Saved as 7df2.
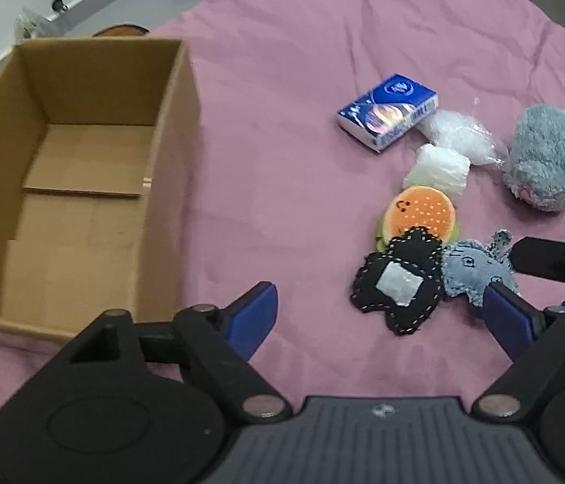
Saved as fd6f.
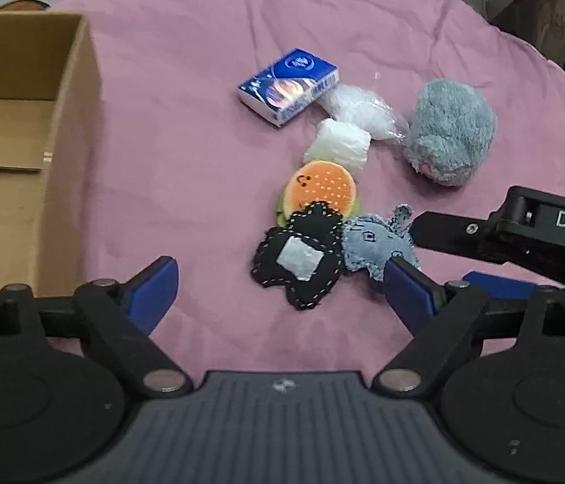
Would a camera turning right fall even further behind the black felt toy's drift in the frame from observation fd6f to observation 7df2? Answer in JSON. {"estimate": "no"}
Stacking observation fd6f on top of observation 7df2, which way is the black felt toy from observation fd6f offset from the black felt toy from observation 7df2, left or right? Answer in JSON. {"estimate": "left"}
